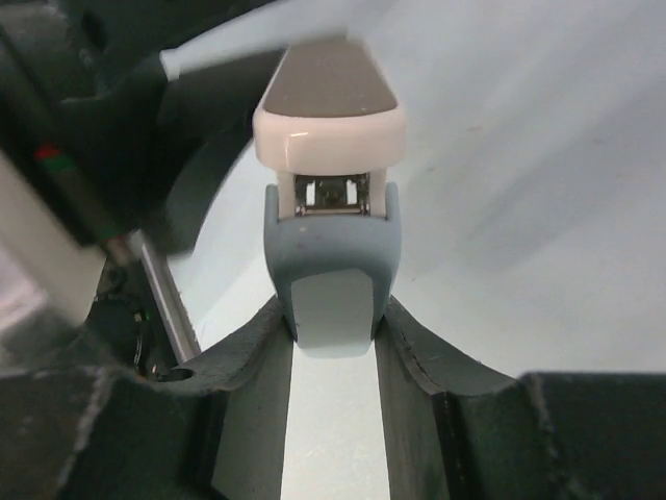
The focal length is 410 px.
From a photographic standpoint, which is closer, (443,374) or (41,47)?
(443,374)

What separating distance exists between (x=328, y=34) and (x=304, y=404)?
0.223m

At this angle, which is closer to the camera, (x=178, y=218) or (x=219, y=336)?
(x=178, y=218)

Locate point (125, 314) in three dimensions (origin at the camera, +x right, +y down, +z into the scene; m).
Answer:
(-0.167, 0.059, 0.324)

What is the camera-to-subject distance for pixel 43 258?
105 millimetres

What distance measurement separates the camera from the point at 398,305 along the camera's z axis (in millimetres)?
121

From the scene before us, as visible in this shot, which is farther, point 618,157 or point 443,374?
point 618,157

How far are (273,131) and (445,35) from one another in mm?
163

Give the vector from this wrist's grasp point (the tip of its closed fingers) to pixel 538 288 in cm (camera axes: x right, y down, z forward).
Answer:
(8.8, 0.3, 2.1)

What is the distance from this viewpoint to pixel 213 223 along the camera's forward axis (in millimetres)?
300

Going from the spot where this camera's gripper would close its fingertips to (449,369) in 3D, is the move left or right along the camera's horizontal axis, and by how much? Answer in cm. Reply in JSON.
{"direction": "right", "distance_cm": 2.3}

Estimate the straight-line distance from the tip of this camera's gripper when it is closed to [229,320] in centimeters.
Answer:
15.9

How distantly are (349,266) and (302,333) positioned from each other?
0.037 metres

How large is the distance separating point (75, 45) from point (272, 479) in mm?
115

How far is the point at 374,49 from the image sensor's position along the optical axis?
0.226 meters

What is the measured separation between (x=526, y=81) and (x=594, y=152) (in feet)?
0.142

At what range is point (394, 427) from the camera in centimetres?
9.6

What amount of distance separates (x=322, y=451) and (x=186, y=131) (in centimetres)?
19.1

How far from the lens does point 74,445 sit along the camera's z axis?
31 mm

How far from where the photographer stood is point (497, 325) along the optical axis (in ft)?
0.588

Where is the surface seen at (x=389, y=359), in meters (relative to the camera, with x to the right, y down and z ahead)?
(0.014, 0.031, 0.104)

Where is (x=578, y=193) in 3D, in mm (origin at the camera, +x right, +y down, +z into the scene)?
(100, -19, 164)

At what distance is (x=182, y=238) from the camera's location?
0.466ft

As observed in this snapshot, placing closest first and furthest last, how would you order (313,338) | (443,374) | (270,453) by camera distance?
(443,374), (270,453), (313,338)

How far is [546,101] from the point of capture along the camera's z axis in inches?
6.78

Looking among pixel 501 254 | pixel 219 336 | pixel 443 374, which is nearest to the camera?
pixel 443 374

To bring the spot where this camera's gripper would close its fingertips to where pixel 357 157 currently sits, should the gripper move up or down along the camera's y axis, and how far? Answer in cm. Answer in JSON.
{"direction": "up", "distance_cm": 3.3}
